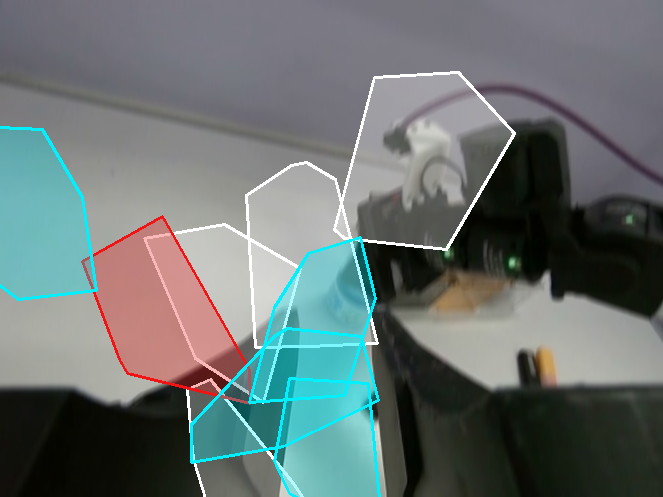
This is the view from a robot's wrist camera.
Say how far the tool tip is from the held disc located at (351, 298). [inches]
about 13 inches
